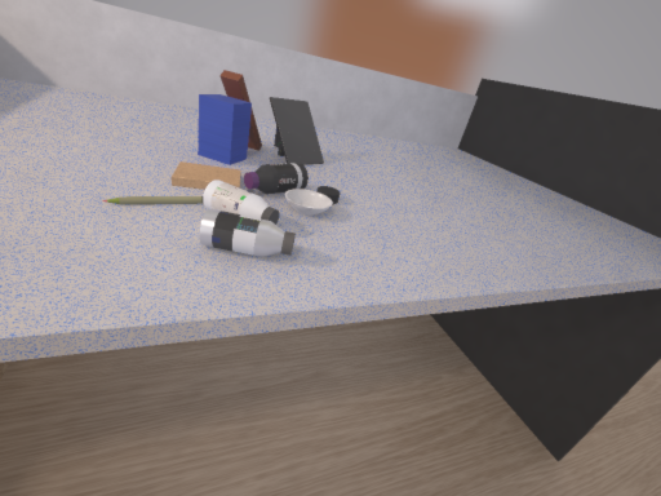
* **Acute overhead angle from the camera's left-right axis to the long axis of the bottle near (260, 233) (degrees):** 2
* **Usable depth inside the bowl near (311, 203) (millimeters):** 19
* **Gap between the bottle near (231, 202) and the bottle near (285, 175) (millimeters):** 60
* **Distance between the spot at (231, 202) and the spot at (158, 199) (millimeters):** 115
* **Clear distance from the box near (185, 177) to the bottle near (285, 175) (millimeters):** 8
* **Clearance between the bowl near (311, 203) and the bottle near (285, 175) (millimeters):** 21
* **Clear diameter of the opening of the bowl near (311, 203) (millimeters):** 78
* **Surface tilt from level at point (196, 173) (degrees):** 1
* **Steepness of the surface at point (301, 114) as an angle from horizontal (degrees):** 52
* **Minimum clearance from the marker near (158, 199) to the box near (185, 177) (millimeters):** 49
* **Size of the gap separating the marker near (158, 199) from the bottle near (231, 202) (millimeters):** 13
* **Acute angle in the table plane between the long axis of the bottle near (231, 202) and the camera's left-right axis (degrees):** 25
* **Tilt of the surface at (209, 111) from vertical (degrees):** 0
